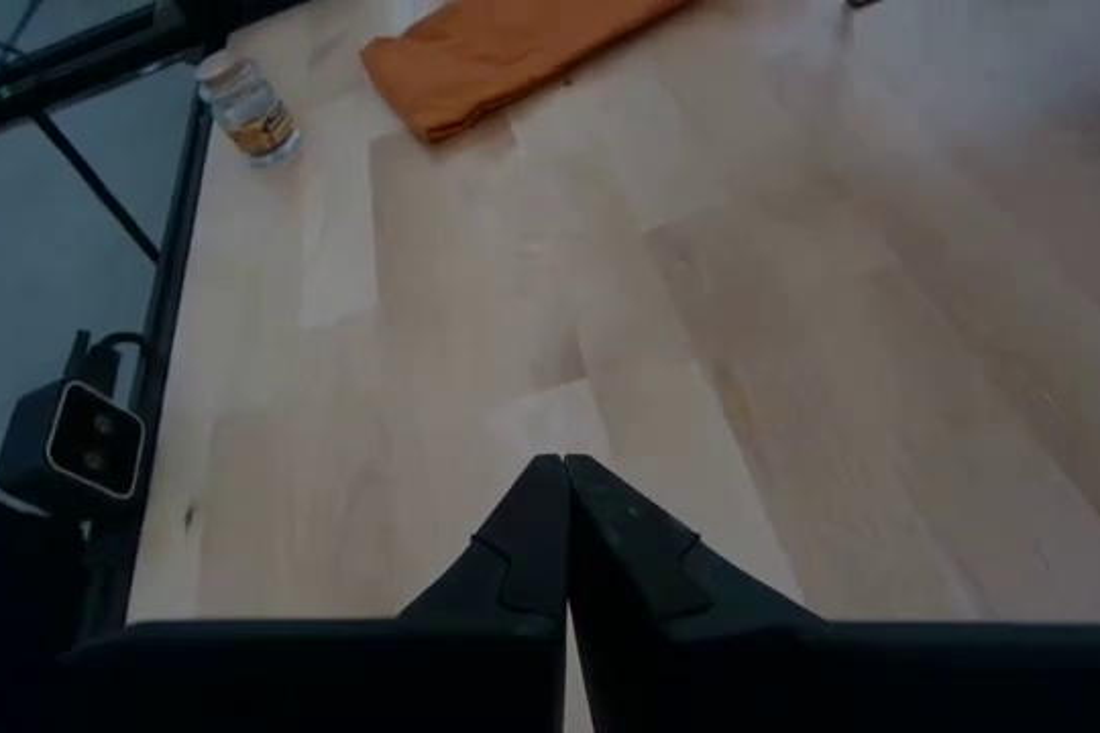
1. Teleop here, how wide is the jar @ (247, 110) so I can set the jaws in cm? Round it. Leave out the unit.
4
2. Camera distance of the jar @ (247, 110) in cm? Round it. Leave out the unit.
40
